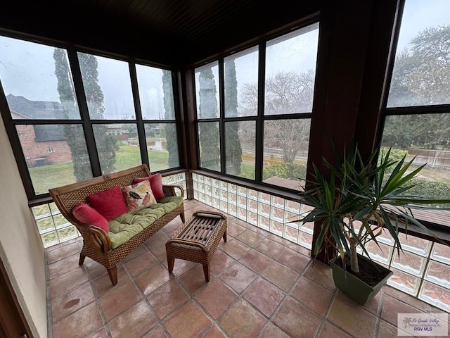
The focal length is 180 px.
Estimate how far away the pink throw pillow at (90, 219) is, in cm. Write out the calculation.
Opposite edges: (74, 206), (109, 231)
True size ≈ 42.5 cm
Size in the image = √((109 - 74)² + (231 - 206)²) = 43 px
Depth = focal length · true size / size in the image = 180 · 42.5 / 43 = 177.9 cm
